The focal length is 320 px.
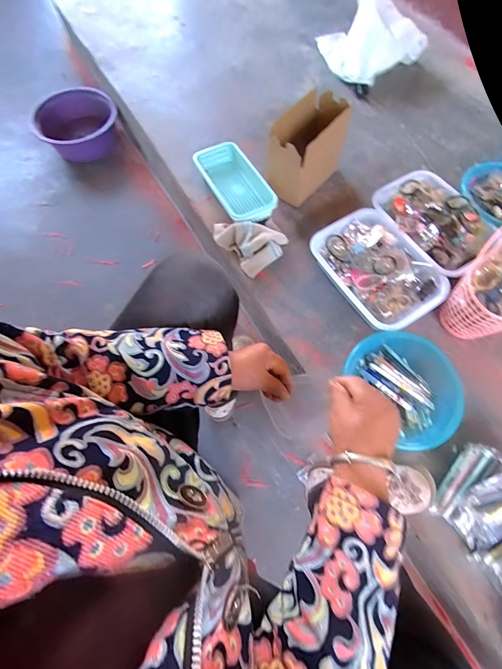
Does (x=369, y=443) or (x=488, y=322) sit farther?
(x=488, y=322)

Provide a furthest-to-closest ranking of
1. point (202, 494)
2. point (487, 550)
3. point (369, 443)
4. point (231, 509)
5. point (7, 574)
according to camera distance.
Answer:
point (487, 550) → point (231, 509) → point (369, 443) → point (202, 494) → point (7, 574)

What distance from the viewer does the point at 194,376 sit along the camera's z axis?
0.40 meters

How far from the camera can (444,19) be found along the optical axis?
46.09 inches

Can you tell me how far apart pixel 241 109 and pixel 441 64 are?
734 mm

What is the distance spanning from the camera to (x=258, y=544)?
2.391 feet

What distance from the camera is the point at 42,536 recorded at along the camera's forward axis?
131 mm

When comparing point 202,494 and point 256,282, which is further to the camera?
point 256,282

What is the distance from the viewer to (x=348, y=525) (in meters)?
0.27

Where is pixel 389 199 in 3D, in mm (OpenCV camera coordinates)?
(348, -336, 769)

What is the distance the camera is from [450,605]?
60.6 cm

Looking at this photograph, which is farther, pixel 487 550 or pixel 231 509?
pixel 487 550

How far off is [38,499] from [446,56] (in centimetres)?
163.5

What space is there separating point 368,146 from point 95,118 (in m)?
1.01

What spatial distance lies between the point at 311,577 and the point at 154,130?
3.928 feet

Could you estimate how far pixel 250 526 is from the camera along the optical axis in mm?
751

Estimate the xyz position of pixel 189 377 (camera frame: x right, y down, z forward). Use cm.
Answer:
(-7.4, 5.3, 39.4)

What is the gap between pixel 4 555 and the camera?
0.410 feet

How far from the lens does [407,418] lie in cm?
61.4

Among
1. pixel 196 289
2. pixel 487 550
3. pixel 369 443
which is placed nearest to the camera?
pixel 369 443

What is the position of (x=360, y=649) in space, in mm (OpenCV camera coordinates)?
(81, 232, 235)

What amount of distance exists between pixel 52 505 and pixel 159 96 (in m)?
1.23

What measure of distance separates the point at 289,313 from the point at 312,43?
109.9cm
